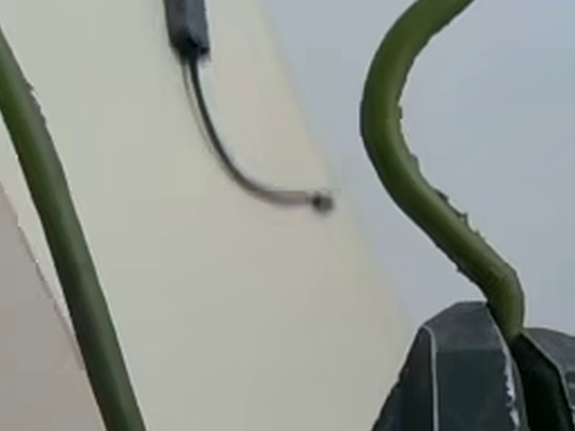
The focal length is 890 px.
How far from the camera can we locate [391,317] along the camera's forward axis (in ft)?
2.13

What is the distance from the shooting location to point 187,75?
21.62 inches

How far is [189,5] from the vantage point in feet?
1.81

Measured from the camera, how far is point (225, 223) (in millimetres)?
517

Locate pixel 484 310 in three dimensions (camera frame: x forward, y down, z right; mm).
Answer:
(83, 9, 19)

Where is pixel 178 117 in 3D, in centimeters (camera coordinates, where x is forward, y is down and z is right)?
(51.5, -5.3, -5.8)

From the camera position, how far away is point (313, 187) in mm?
649

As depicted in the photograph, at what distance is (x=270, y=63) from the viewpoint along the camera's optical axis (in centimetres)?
64.9

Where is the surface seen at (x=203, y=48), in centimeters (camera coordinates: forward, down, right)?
(55.6, -9.9, -4.8)

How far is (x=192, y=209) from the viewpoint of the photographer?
0.48 m

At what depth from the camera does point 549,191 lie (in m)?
0.61

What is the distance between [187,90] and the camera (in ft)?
1.77
